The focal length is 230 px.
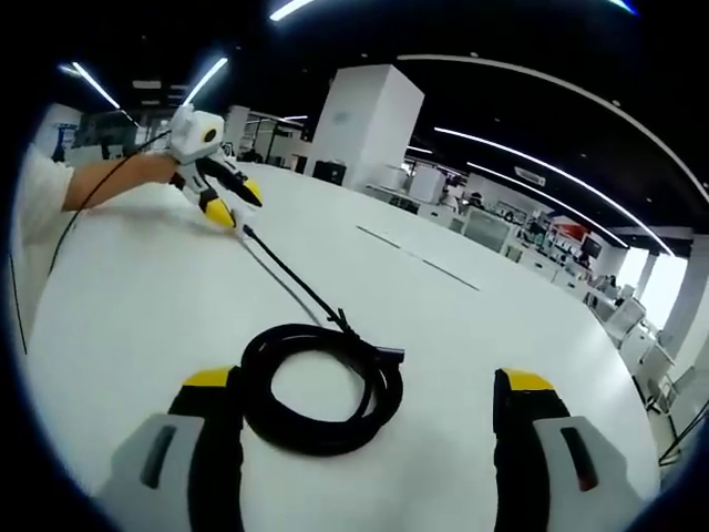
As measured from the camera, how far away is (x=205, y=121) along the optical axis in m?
0.21

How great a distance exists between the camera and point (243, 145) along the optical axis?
4.97 meters

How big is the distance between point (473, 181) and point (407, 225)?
5404mm

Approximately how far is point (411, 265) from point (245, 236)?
264 mm

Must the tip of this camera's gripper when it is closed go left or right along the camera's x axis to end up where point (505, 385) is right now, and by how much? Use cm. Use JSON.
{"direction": "right", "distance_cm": 4.1}

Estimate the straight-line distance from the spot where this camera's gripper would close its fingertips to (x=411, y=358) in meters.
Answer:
0.06

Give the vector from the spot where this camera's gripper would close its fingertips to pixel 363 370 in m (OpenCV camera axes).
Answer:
(-0.013, 0.003, 0.000)

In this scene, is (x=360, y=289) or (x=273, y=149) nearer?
(x=360, y=289)

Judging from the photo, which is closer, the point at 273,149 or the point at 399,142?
the point at 399,142

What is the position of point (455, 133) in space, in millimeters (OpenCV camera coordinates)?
(1910, -2953, 4184)

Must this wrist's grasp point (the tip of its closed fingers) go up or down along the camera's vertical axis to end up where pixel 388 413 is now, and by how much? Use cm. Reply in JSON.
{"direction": "down", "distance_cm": 2.3}

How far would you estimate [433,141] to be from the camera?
4.97 metres

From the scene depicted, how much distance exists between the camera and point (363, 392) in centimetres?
12.7

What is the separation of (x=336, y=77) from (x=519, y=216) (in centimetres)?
497.6

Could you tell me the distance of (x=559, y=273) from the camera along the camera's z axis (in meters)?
1.66

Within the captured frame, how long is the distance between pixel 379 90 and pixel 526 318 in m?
3.27

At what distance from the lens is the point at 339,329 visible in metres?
0.19

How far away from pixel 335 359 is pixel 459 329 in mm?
161

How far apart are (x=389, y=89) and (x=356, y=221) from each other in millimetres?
3079

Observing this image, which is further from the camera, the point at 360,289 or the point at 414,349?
the point at 360,289

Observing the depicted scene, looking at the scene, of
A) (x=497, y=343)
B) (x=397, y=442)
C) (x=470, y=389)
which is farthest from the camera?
(x=497, y=343)

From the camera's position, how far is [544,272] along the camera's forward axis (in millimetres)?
1731

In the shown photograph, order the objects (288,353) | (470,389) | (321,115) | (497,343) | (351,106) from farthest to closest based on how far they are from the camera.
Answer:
(321,115) → (351,106) → (497,343) → (470,389) → (288,353)

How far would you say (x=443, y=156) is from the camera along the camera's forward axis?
196.85 inches

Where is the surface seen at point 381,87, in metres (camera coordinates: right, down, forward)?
(0.189, -2.444, 2.420)

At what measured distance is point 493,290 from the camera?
1.311 ft

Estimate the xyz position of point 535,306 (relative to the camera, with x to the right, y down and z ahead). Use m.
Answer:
(0.357, 0.077, 0.401)
